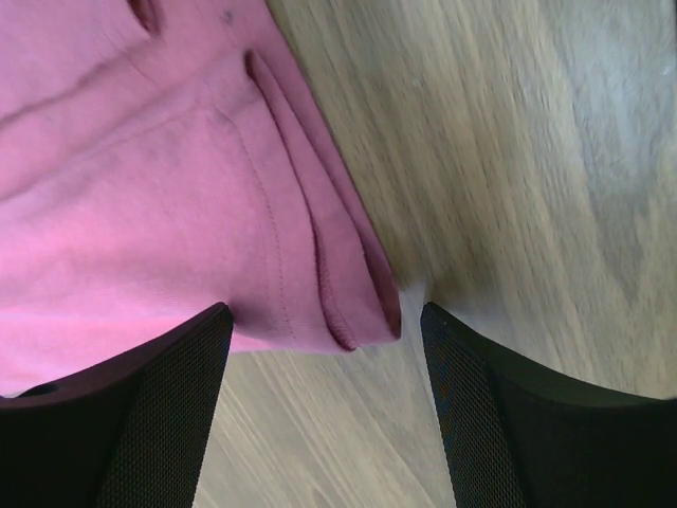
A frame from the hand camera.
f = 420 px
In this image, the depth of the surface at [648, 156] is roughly one hundred twelve millimetres.
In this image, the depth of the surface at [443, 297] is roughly one hundred fifty millimetres.
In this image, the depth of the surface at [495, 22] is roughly one hundred seven millimetres.
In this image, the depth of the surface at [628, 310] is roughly one hundred thirty-four millimetres.
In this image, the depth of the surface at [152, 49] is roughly one hundred thirty-five millimetres.
